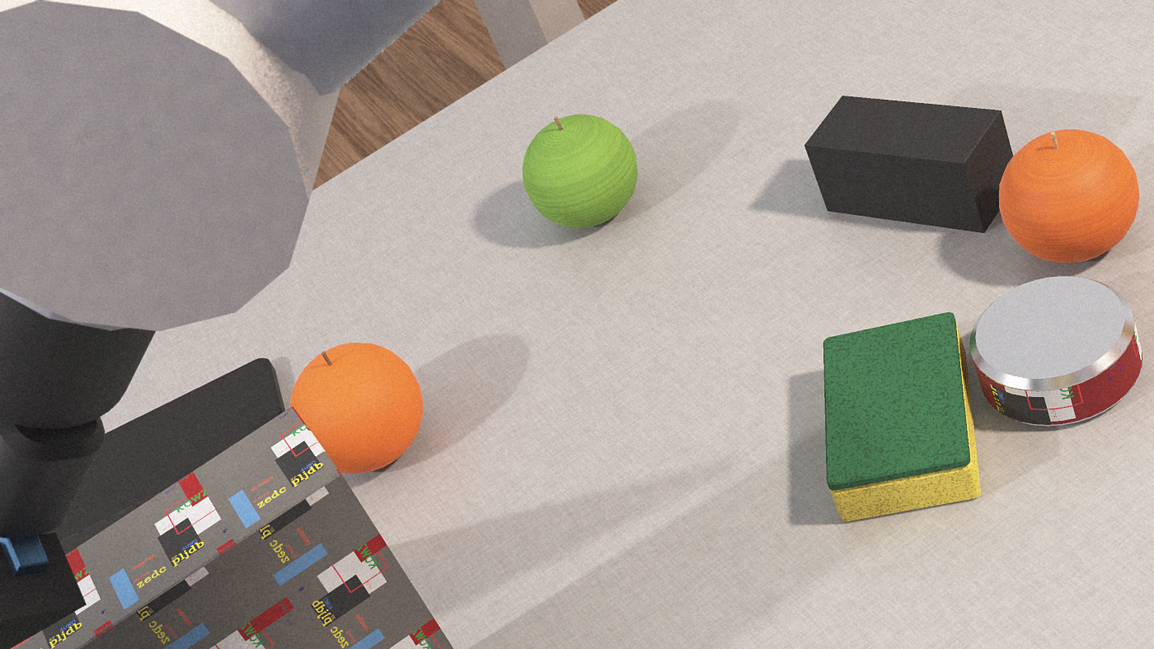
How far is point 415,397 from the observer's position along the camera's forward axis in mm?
1096

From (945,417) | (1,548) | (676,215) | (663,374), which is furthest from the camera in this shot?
(676,215)

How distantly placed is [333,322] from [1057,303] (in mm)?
512

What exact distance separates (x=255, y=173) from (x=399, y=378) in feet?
2.077

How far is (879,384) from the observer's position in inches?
38.19

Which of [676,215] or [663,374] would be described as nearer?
[663,374]

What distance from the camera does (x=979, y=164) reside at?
1.058 m

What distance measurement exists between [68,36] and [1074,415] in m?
0.637

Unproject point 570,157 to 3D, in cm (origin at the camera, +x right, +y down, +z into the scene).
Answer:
(-0.4, -10.8, 117.7)

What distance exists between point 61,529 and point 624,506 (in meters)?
0.390

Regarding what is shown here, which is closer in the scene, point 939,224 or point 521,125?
point 939,224

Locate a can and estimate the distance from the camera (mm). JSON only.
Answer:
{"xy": [1057, 351], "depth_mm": 936}

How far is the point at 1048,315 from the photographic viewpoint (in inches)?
37.69

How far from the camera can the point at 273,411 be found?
1.180 m

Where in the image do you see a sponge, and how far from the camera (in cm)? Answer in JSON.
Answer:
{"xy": [898, 418], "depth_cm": 94.6}

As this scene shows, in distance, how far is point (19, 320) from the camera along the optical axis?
1.728 ft

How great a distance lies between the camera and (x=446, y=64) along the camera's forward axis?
2779 mm

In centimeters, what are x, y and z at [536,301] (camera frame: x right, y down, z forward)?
(-2.7, -1.5, 118.6)

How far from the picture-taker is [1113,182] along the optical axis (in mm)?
986
